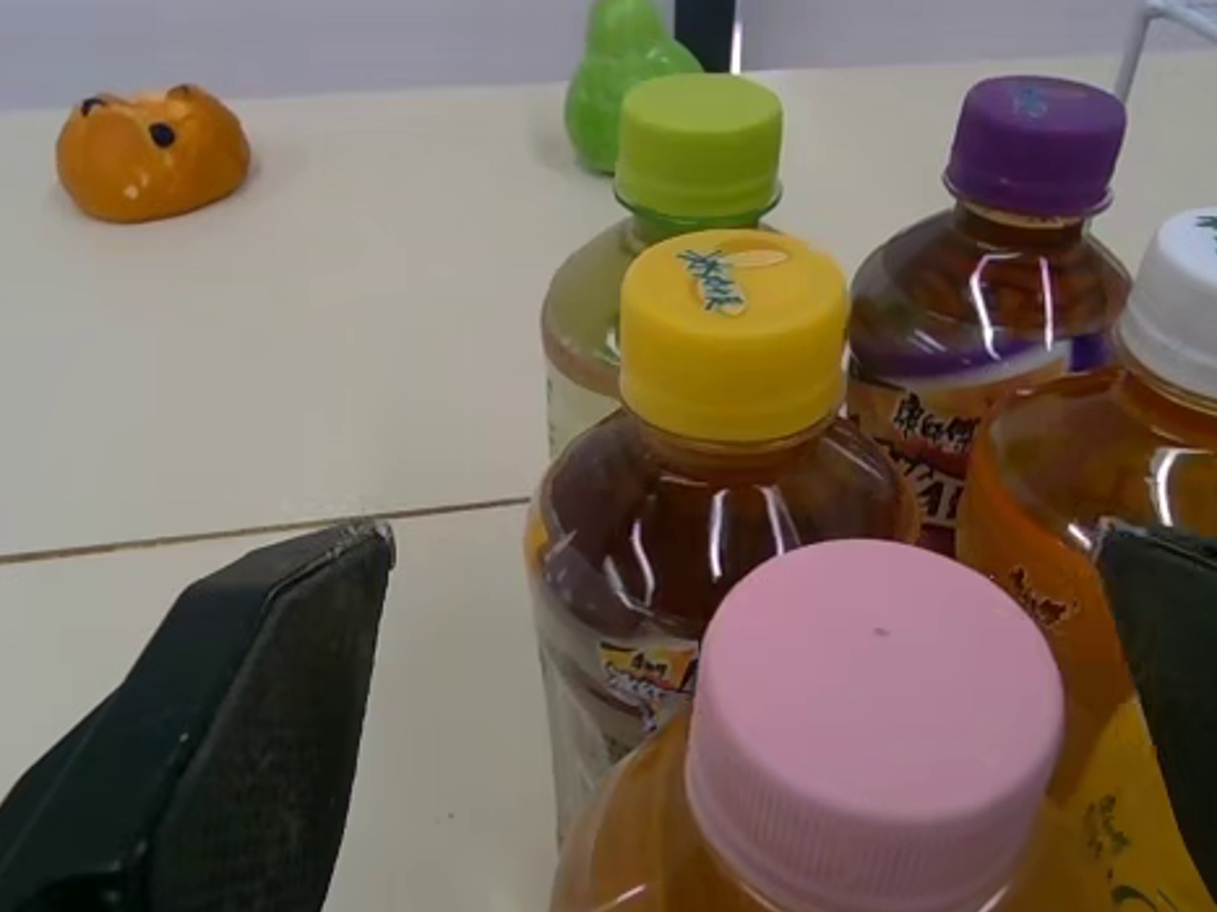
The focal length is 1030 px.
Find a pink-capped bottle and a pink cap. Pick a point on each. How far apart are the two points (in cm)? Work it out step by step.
Pink-capped bottle: at (827, 882), depth: about 7.8 cm
Pink cap: at (874, 746), depth: about 7.7 cm
Offset in the image plane: about 1.1 cm
Depth offset = 7.8 - 7.7 = 0.1 cm
Distance = sqrt(offset in the image plane^2 + depth offset^2) = sqrt(1.1^2 + 0.1^2) = 1.1 cm
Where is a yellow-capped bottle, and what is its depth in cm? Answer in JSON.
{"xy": [728, 465], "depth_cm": 13.6}
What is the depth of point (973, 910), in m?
0.083
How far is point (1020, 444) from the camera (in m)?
0.168
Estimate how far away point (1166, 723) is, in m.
0.090
